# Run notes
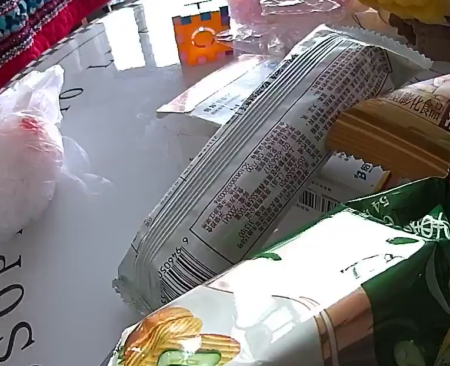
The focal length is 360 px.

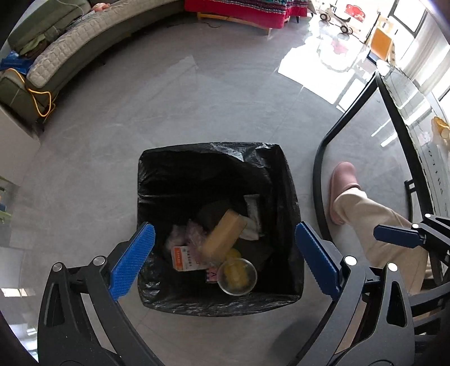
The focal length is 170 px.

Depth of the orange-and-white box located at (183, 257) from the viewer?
About 38.2 cm from the camera.
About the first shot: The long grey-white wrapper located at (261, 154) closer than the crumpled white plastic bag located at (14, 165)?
Yes
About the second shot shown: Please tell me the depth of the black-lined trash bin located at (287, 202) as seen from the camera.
About 33.9 cm from the camera.
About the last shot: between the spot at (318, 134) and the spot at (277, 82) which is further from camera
The spot at (277, 82) is further.
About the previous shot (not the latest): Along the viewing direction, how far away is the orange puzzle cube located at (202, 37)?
It's roughly 22.8 cm from the lens.
